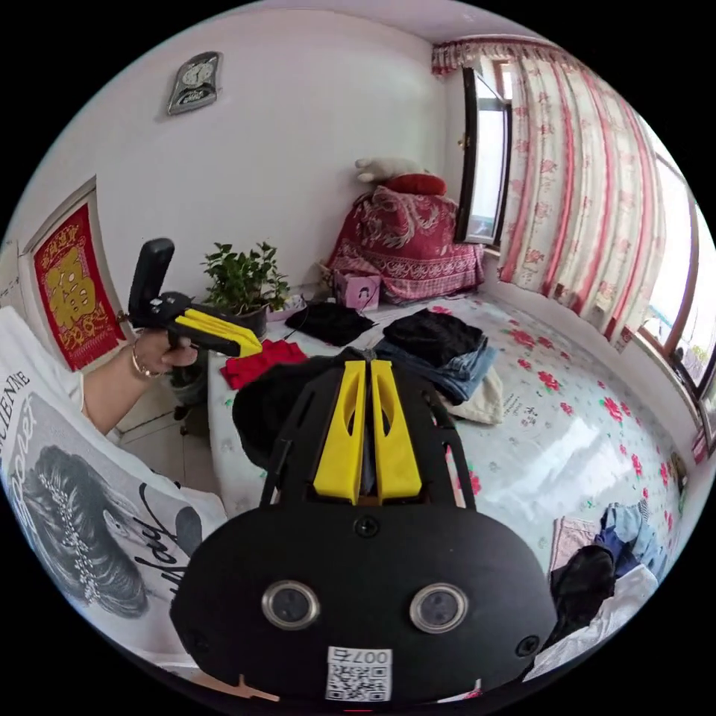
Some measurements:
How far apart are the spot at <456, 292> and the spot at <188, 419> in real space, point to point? 2204 mm
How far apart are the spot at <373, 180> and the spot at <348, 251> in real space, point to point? 528 mm
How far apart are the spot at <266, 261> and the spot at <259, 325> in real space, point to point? 307 mm
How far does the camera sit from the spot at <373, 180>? 1043 mm
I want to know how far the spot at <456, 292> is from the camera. 1468 mm
